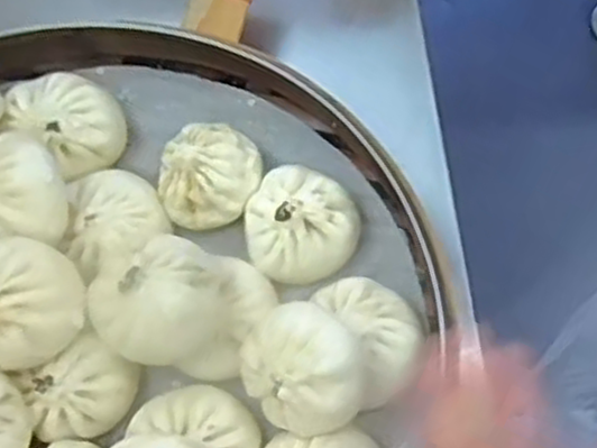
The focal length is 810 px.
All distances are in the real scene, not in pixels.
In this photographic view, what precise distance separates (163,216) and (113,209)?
0.108 ft

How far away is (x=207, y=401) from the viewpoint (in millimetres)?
568

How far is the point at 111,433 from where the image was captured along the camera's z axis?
0.582 metres

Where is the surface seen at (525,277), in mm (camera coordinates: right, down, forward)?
(452, 106, 1546)

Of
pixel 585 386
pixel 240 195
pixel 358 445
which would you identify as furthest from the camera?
pixel 240 195

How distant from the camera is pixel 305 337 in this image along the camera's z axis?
0.515m

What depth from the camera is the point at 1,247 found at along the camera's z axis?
1.852ft

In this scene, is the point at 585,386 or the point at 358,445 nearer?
the point at 585,386

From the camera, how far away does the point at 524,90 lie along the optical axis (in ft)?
5.051

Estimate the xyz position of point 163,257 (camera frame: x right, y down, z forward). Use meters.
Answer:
(-0.084, 0.023, 0.552)

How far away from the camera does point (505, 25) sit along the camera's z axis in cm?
158.1

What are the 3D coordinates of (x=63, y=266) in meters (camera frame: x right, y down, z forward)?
(-0.151, 0.030, 0.576)

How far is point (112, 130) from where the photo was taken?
64.3cm

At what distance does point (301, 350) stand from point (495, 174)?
110.9cm

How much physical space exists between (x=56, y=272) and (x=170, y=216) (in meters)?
0.090

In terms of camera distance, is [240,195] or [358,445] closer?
[358,445]

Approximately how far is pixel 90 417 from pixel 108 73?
0.272 m

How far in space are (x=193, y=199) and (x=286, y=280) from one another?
0.290 feet

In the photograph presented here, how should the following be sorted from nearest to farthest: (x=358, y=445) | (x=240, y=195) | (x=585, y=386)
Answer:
(x=585, y=386) < (x=358, y=445) < (x=240, y=195)

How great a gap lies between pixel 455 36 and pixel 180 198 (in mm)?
1091

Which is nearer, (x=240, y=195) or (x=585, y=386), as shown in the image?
(x=585, y=386)

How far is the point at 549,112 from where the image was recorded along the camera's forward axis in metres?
1.523

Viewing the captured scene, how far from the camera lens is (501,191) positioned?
153.9 centimetres
